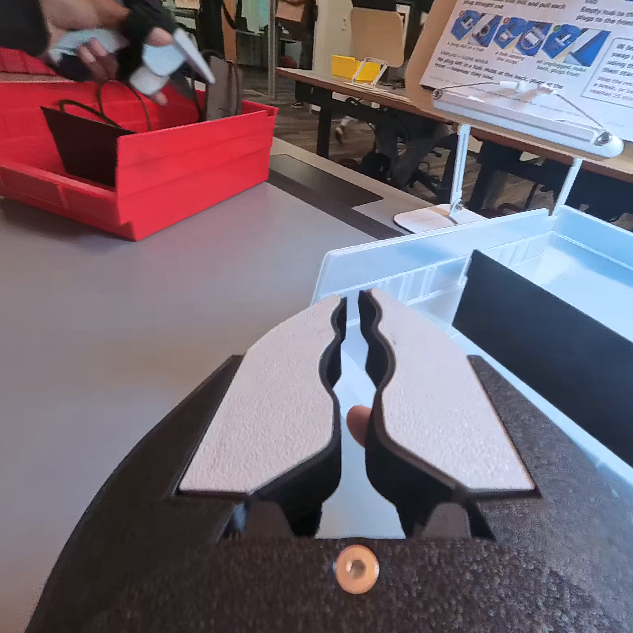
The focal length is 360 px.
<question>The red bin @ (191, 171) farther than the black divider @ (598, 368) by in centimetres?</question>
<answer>21.1 cm</answer>
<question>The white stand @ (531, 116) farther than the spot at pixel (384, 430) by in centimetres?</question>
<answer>26.7 cm</answer>
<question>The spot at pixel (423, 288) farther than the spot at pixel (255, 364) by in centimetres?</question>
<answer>15.5 cm</answer>
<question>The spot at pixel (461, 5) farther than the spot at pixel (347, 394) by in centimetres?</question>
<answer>17.3 cm</answer>
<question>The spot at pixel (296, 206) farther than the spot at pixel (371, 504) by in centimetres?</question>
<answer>32.6 cm</answer>
